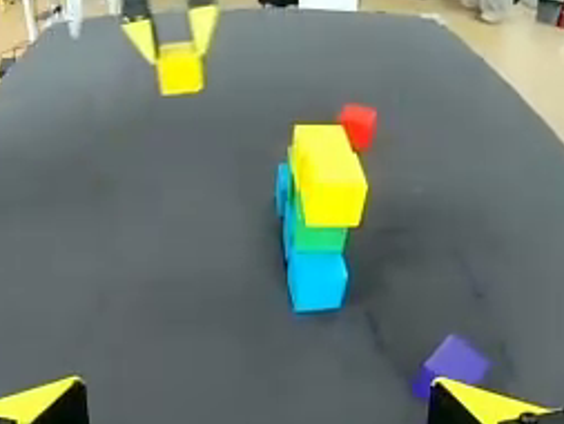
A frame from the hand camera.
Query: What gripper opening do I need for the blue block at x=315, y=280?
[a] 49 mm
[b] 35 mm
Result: b
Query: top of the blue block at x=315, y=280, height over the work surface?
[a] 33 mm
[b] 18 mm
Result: a
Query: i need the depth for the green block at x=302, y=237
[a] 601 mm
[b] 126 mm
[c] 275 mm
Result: c
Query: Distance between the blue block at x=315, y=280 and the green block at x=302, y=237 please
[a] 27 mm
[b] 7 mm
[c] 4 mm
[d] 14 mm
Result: a
